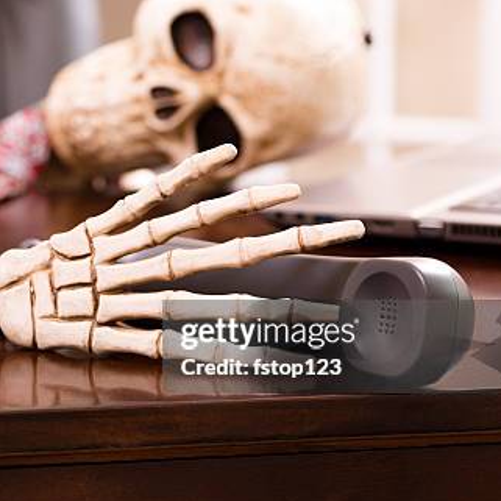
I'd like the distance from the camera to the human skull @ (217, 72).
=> about 128.8 centimeters
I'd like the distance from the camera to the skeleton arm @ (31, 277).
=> about 91.9 centimeters
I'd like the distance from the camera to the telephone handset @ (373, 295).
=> about 85.6 centimeters
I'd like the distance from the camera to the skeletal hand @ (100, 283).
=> about 90.1 centimeters
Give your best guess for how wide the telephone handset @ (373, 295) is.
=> about 4.6 centimeters
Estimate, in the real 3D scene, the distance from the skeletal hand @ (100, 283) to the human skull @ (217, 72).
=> about 41.5 centimeters
